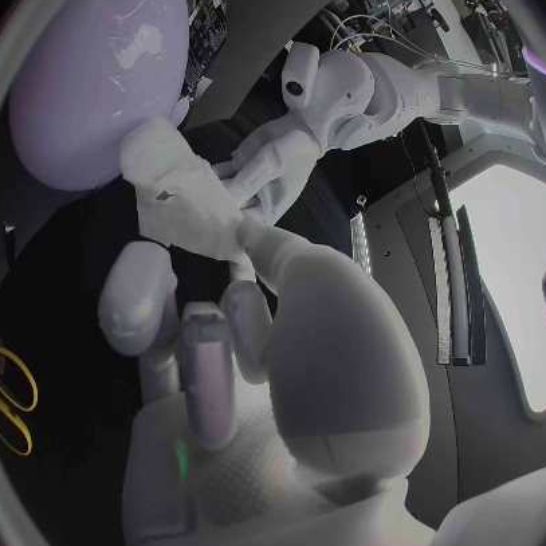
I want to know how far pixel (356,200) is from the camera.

It's about 2512 millimeters away.

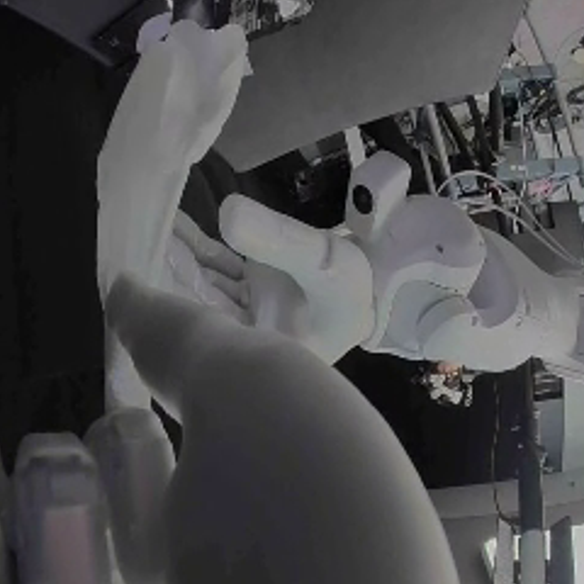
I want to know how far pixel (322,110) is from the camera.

It's about 641 millimeters away.

